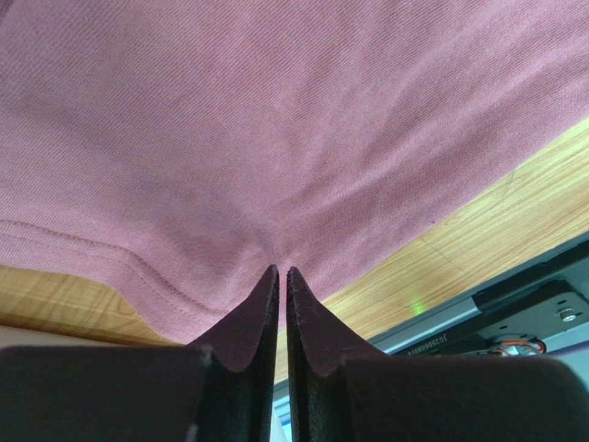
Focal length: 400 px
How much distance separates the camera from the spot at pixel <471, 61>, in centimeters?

11.1

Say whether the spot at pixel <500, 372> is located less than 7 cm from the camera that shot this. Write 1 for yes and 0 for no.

1

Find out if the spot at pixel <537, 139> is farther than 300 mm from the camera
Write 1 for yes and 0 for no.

0

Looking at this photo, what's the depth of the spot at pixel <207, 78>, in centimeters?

10.0

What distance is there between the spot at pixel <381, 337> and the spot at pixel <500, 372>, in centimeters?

26.7

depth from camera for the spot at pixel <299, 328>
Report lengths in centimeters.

8.7

